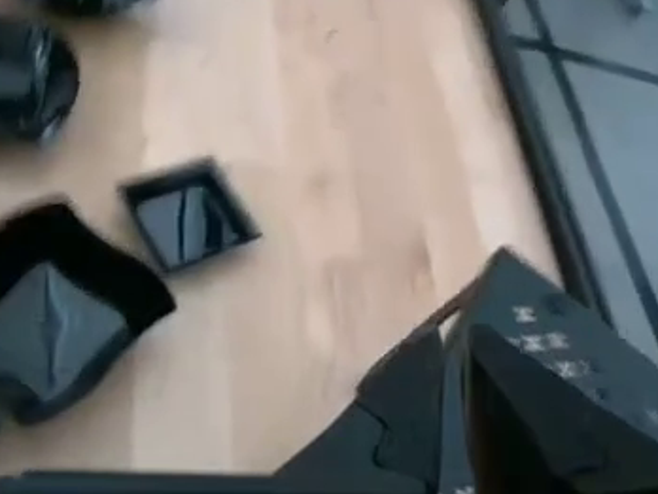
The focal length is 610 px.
> From where the camera sits, does the spot at pixel (358, 218) lie nearer than the spot at pixel (63, 269)?
No.
> Identify whichever of the spot at pixel (403, 93) and the spot at pixel (135, 123) lies farther from the camera.
spot at pixel (403, 93)
> Can you tell how far the spot at pixel (205, 148) is from the camera (cm)? Just the number.
41.0
